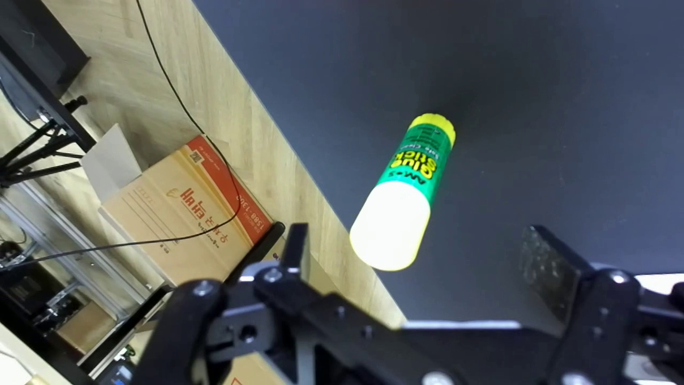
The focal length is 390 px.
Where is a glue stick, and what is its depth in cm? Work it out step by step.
Pixel: (390, 223)
Opposite edges: (378, 181), (432, 200)
Size in the image = √((432 - 378)² + (200 - 181)²) = 57 px
Real size ≈ 2.7 cm
Distance = focal length × real size / size in the image = 390 × 2.7 / 57 = 18.5 cm
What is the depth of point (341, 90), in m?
0.259
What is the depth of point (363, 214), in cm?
17.6
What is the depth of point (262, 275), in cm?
11.5
